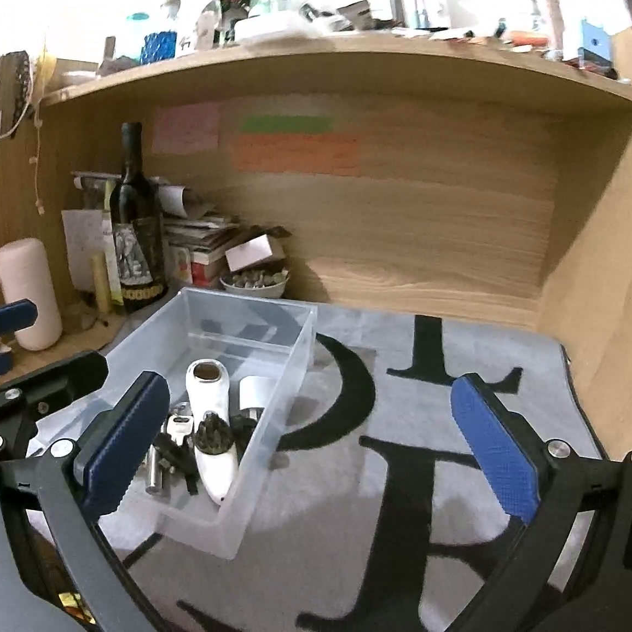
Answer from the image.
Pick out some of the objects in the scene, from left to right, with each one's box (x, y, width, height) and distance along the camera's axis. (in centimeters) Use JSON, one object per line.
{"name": "clear plastic bin", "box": [30, 288, 287, 271], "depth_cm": 38.1}
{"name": "dark wine bottle", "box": [110, 123, 56, 189], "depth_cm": 39.5}
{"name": "white bowl", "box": [221, 278, 68, 20], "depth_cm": 50.0}
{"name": "small white box", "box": [225, 234, 60, 38], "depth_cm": 48.9}
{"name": "orange paper strip", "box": [233, 134, 128, 42], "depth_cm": 48.6}
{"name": "green paper strip", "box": [240, 115, 93, 19], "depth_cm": 49.4}

